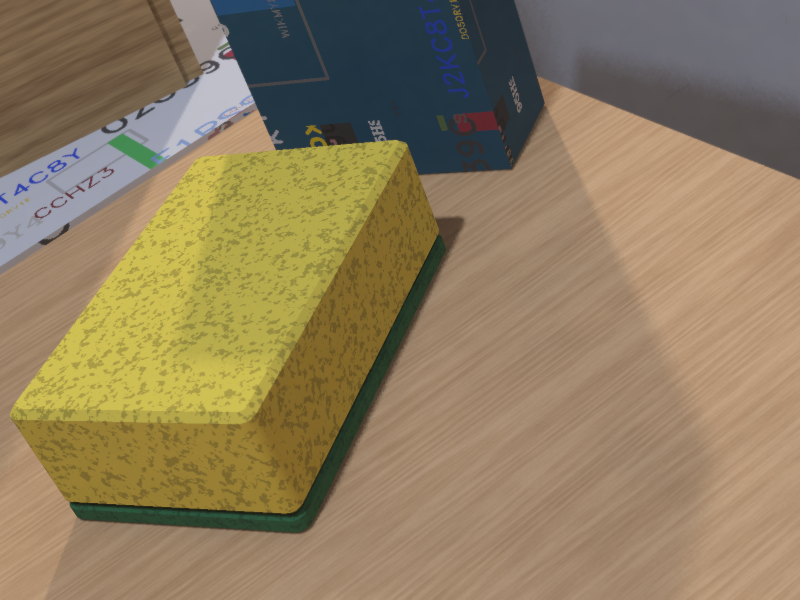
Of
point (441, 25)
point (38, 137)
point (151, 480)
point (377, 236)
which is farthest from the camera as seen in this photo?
point (38, 137)

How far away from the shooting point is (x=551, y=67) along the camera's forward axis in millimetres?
1215

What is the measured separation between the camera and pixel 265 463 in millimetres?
326

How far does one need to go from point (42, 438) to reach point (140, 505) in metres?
0.03

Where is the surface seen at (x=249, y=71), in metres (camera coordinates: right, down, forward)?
(-0.050, -0.075, 0.451)

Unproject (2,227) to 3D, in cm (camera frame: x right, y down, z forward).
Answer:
(-15.0, -2.7, 51.7)

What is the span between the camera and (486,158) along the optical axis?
1.443ft

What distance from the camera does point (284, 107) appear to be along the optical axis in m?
0.46

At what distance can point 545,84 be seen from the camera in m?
0.48

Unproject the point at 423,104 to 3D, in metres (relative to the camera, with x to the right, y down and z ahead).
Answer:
(0.007, -0.062, 0.434)

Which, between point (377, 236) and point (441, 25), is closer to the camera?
point (377, 236)

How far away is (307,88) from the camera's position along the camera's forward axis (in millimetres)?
447

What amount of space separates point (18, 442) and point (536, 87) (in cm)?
20.2

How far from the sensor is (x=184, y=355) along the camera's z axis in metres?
0.34

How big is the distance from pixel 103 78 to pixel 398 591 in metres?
0.30

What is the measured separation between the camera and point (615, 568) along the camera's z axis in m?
0.30

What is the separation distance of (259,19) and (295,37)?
0.01 m

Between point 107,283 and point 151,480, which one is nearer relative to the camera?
point 151,480

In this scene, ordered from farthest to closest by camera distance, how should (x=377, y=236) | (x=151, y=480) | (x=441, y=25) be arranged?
1. (x=441, y=25)
2. (x=377, y=236)
3. (x=151, y=480)

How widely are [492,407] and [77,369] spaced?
0.353 ft

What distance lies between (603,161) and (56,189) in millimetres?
220

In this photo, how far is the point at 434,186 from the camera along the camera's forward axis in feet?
1.47

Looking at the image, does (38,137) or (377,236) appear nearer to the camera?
(377,236)
